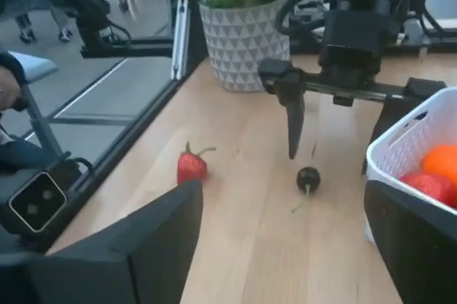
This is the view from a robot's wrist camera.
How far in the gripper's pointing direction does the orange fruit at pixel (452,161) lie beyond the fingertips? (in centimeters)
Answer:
14.1 centimeters
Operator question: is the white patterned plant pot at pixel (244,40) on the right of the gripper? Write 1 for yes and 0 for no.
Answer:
0
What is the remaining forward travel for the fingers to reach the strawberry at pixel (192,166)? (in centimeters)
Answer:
18.9 centimeters
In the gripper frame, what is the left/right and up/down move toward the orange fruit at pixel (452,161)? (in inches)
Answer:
6.2 inches to the right; 1.9 inches down
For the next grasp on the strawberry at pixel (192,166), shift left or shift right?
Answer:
left
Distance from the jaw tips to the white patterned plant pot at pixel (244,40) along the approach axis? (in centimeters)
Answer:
35.5 centimeters
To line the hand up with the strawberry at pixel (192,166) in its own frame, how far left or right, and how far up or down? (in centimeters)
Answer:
8.0 centimeters to the left; 7.5 centimeters down
